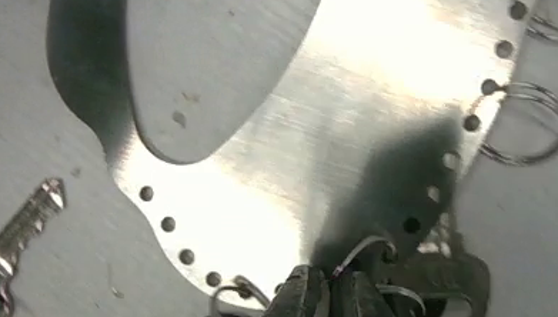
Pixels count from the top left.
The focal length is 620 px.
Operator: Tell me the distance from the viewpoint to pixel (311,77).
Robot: Depth: 0.159 m.
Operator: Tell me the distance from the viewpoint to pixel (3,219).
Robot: Depth: 0.176 m.
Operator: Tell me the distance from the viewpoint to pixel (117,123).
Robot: Depth: 0.169 m.
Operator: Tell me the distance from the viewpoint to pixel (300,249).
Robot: Depth: 0.162 m.
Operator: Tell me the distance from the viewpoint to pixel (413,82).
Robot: Depth: 0.155 m.
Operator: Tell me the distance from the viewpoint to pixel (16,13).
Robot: Depth: 0.172 m.
